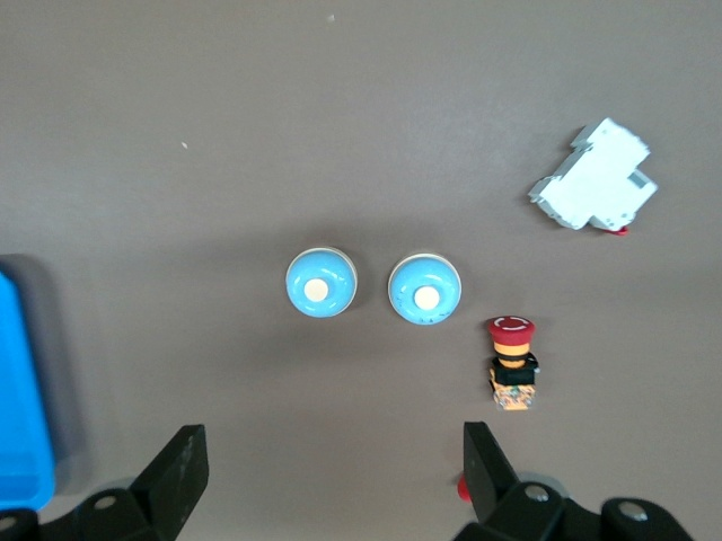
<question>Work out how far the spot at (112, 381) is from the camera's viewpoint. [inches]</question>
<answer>17.4 in</answer>
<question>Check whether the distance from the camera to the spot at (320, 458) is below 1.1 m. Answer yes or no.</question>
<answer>yes</answer>
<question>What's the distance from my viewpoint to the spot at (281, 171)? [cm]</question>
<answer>38.6 cm</answer>
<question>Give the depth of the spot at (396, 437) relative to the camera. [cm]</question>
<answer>42.5 cm</answer>
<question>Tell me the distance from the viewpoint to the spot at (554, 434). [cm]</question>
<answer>41.0 cm</answer>
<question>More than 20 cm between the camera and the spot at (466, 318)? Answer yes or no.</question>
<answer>yes</answer>
